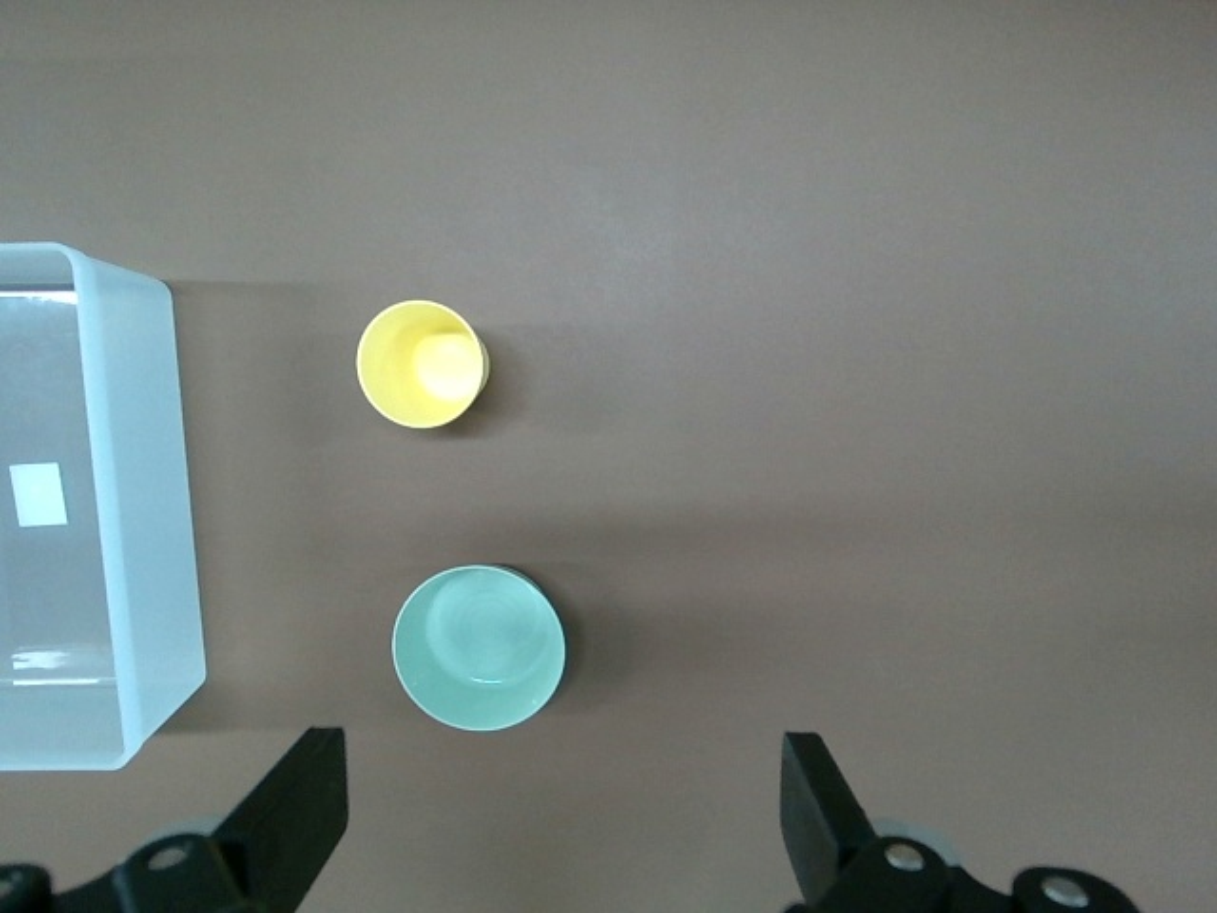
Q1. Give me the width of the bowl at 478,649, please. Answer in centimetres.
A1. 12.4

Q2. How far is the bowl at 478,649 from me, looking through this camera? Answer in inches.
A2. 21.9

